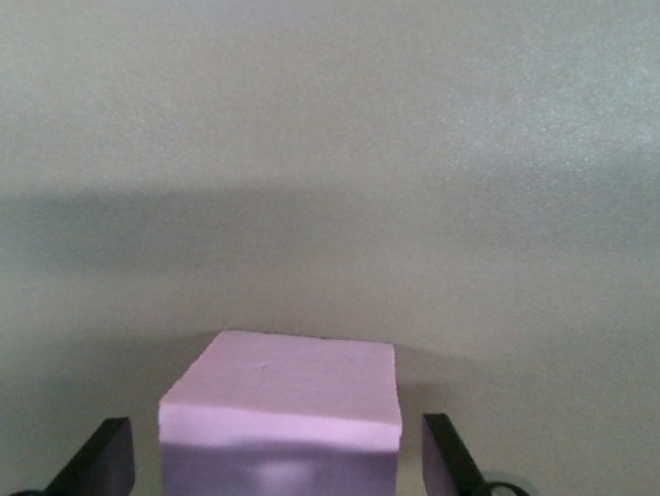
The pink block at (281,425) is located 4 cm from the end effector's fingertips.
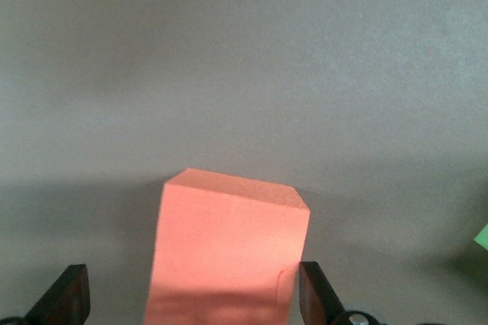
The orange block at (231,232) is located 3 cm from the end effector's fingertips.
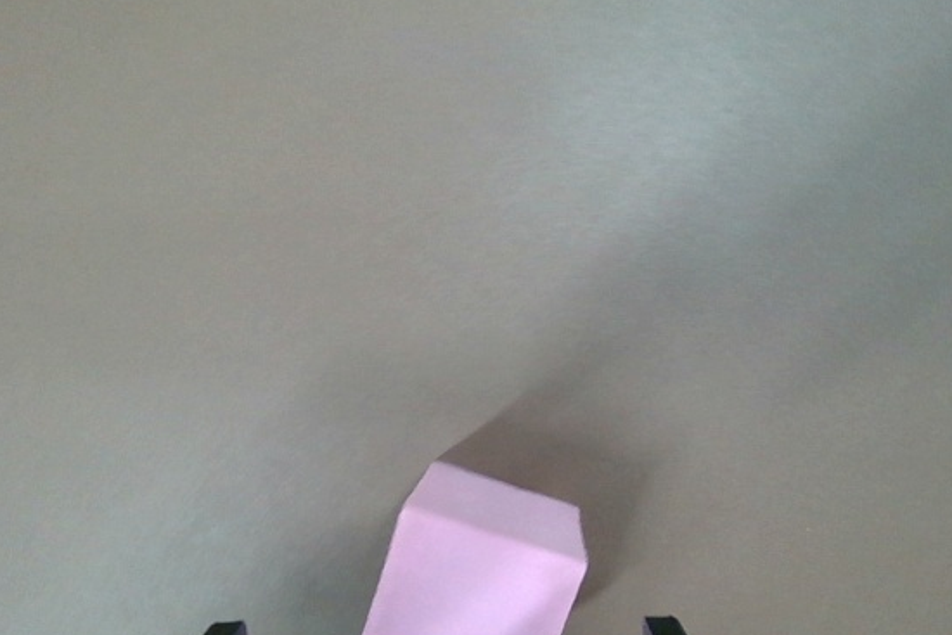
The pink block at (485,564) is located 5 cm from the end effector's fingertips.
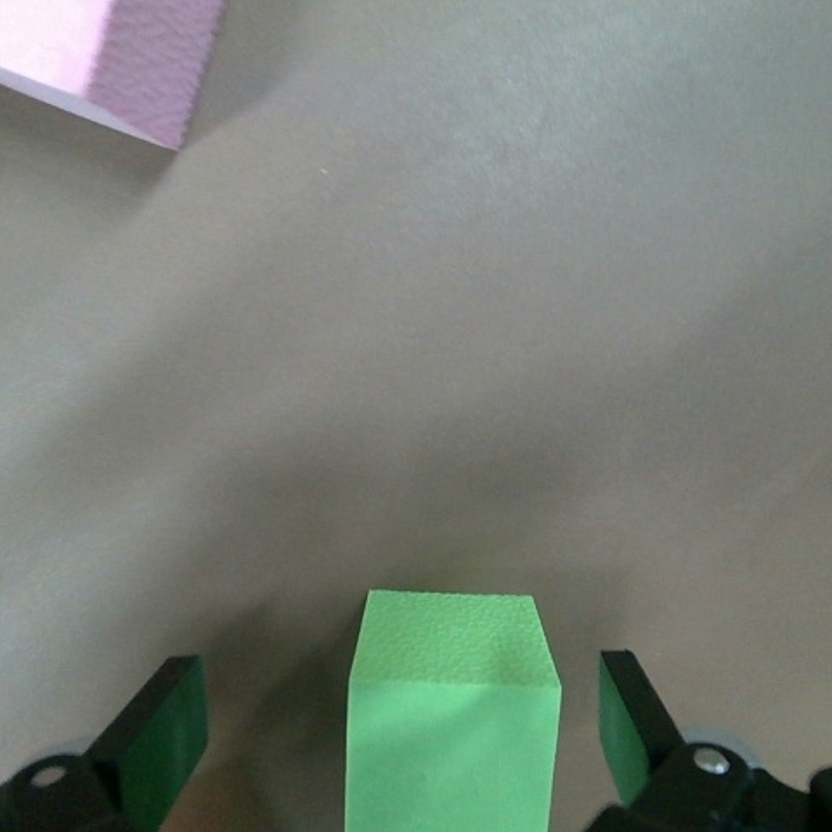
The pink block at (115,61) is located 16 cm from the end effector's fingertips.
